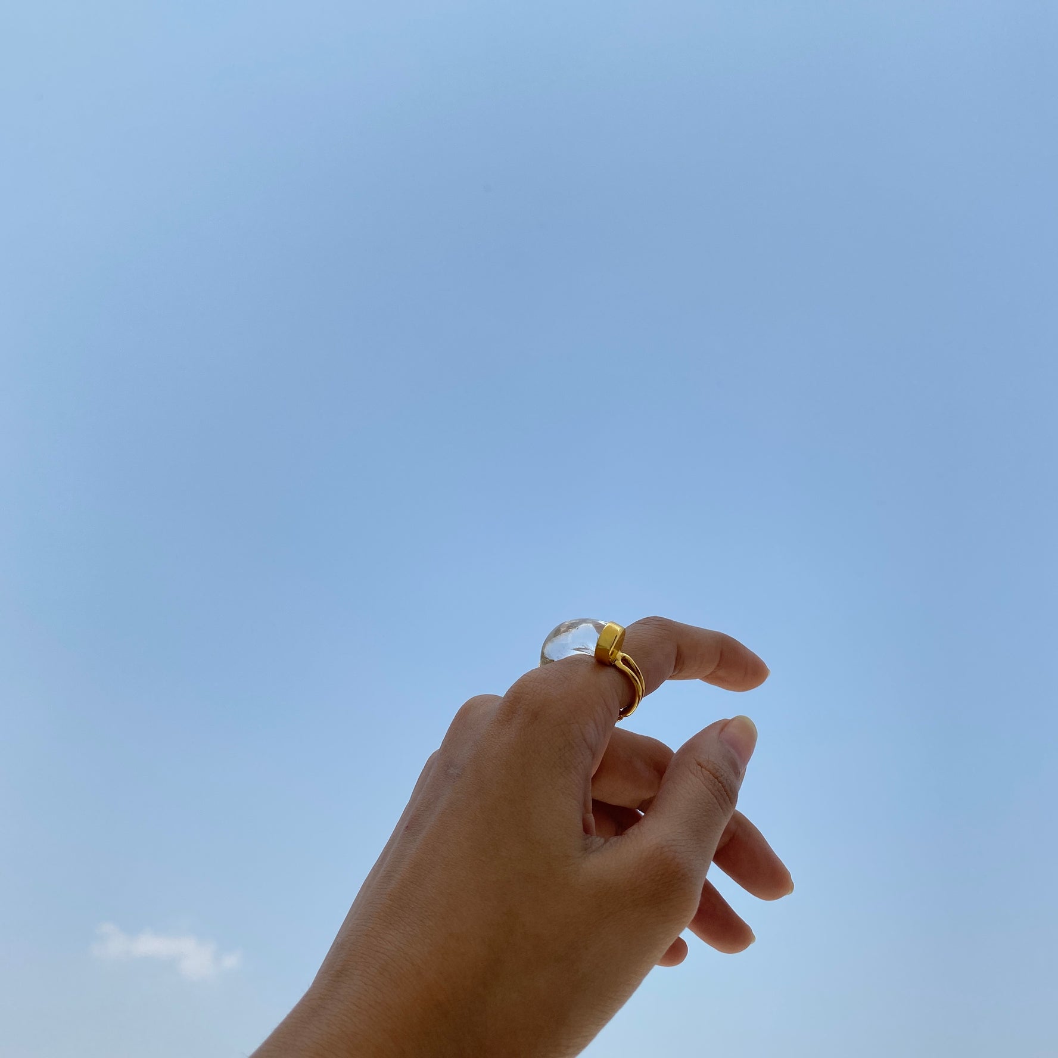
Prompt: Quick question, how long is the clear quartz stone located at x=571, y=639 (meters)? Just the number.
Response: 0.023

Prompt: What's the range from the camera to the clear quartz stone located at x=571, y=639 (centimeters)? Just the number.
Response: 33.7

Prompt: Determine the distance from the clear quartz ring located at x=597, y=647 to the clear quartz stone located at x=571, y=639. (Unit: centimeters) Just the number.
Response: 1.5

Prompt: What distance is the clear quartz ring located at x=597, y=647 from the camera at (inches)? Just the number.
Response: 12.8

